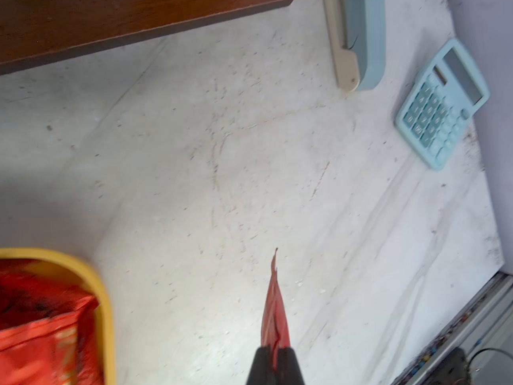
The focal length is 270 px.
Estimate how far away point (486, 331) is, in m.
0.509
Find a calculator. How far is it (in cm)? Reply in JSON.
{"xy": [450, 91], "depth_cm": 40.9}
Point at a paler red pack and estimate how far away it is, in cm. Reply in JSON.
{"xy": [19, 362], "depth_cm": 16.7}
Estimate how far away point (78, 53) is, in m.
0.224
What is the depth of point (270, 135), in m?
0.306
